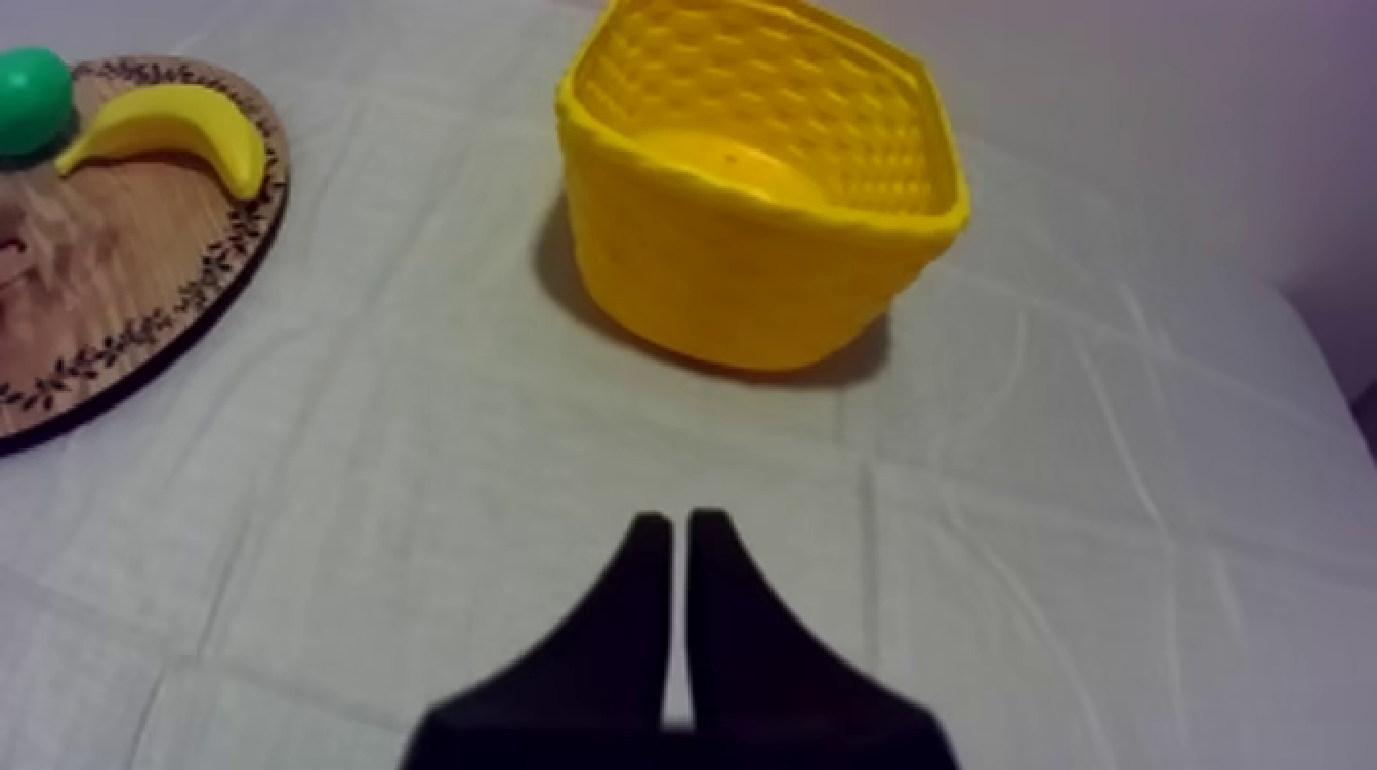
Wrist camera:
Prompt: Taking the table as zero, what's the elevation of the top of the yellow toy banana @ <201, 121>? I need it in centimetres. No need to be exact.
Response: Around 4 centimeters.

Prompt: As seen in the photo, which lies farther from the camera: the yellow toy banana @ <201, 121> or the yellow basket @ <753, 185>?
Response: The yellow basket.

